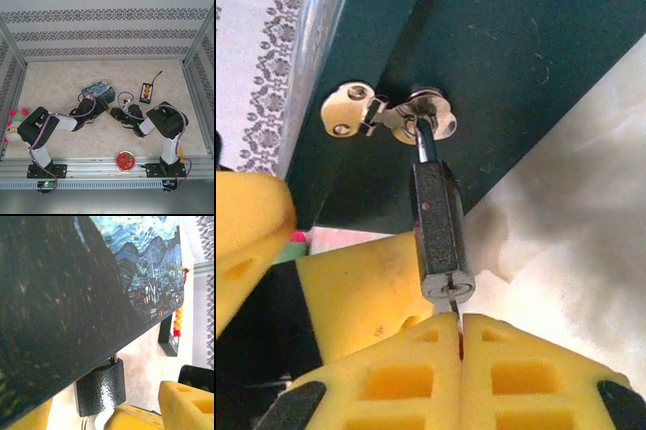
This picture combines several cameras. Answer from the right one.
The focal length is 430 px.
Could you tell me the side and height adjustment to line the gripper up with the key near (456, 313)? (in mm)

1 millimetre left; 7 millimetres up

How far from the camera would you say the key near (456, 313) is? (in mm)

91 millimetres

